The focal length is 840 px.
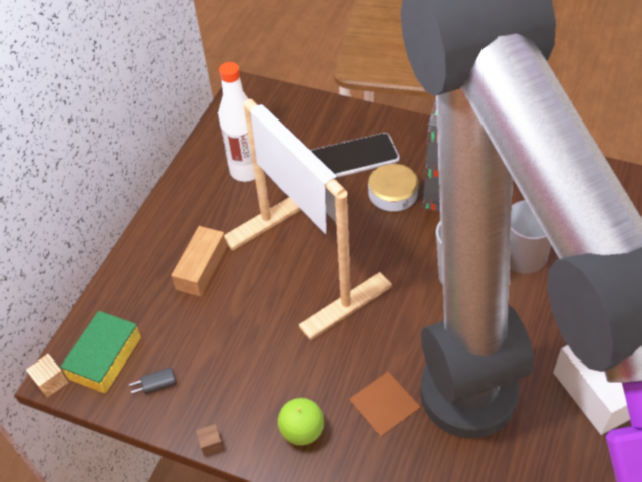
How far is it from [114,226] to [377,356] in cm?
57.7

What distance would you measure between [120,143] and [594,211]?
0.970m

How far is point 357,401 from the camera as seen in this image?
3.999ft

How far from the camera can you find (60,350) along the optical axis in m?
1.298

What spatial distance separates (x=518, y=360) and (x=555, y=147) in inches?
16.23

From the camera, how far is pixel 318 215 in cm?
118.0

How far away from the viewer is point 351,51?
2.244 m

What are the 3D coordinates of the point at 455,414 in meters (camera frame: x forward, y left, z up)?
(1.163, -0.186, -0.238)

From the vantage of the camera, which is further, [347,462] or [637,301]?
[347,462]

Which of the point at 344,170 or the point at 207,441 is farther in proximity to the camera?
the point at 344,170

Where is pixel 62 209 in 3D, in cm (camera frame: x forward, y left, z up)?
(137.1, 42.0, 5.1)

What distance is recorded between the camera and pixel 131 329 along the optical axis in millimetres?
1271

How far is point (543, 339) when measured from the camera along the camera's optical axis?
4.162ft

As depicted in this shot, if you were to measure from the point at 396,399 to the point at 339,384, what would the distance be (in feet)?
0.285

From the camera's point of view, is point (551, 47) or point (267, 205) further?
point (267, 205)

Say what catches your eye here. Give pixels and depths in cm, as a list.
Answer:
- tile (384, 403): 121.5 cm
- can (393, 187): 142.3 cm
- cube (47, 376): 123.0 cm

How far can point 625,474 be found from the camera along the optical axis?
71.6 cm

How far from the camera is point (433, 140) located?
130.5 cm
